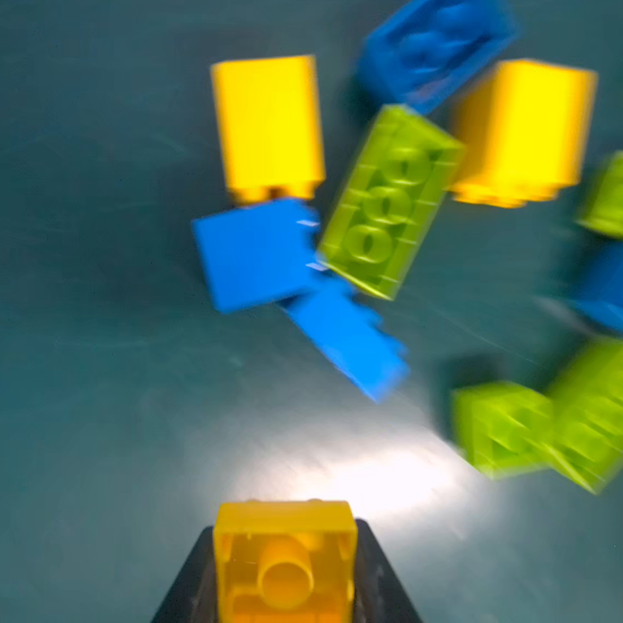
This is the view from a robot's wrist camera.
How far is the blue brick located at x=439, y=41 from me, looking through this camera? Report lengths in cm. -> roughly 14.5 cm
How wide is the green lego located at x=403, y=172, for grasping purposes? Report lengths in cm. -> roughly 3.8 cm
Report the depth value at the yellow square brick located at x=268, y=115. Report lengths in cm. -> roughly 12.9 cm
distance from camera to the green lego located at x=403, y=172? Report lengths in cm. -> roughly 15.1 cm
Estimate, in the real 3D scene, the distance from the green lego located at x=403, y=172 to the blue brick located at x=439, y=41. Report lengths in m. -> roughly 0.049 m
